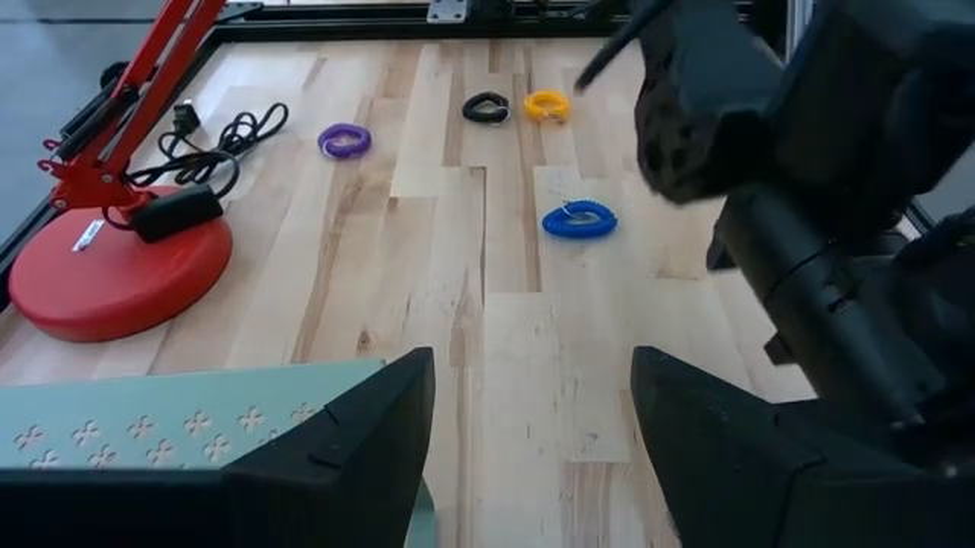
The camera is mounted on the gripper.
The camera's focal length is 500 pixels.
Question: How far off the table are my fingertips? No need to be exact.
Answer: 0.19 meters

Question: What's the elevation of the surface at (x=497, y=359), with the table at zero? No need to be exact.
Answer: 0.00 meters

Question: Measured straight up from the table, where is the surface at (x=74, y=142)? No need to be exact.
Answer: 0.11 meters

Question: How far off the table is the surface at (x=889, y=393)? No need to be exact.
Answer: 0.15 meters

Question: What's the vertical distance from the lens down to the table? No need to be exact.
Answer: 0.29 meters

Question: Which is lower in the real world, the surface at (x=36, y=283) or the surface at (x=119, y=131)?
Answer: the surface at (x=36, y=283)

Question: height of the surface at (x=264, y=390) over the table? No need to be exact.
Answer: 0.15 meters

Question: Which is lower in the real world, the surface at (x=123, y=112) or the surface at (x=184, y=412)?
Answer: the surface at (x=123, y=112)

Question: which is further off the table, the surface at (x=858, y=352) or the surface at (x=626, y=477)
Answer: the surface at (x=858, y=352)

